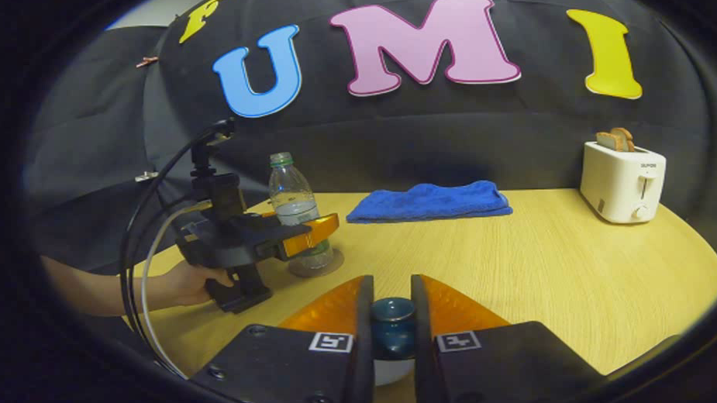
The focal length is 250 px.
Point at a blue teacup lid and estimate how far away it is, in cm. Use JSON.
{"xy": [394, 309], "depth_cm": 10.3}
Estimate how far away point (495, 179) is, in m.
0.568
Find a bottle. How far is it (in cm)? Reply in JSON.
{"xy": [291, 193], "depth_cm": 31.8}
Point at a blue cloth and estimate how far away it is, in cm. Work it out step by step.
Position in the image: (429, 203)
Edges: (356, 206), (504, 196)
Span in the image = √((504 - 356)² + (206 - 196)²) = 148 px
Physical span ≈ 34.1 cm
Distance = focal length · physical span / span in the image = 250 · 34.1 / 148 = 57.6 cm
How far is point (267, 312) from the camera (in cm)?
28.4
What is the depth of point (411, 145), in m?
0.571
